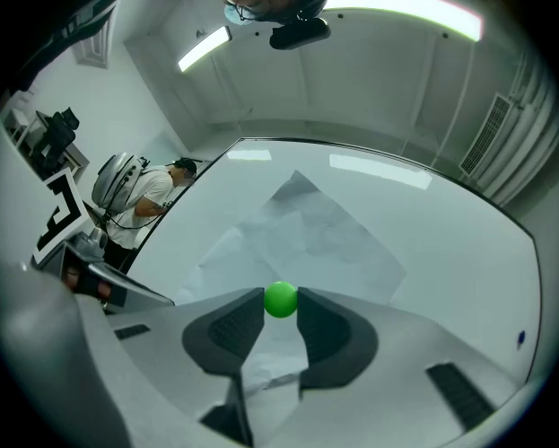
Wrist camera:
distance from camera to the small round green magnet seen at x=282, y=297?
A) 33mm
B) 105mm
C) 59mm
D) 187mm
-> B
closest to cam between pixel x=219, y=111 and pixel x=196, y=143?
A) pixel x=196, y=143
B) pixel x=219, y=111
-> B
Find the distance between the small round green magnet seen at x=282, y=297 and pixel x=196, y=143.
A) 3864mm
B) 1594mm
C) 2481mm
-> A
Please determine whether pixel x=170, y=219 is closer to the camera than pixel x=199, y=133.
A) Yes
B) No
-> A
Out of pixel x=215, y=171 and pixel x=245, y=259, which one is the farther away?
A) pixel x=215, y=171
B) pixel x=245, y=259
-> A
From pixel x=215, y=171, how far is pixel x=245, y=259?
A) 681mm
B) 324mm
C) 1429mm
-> B
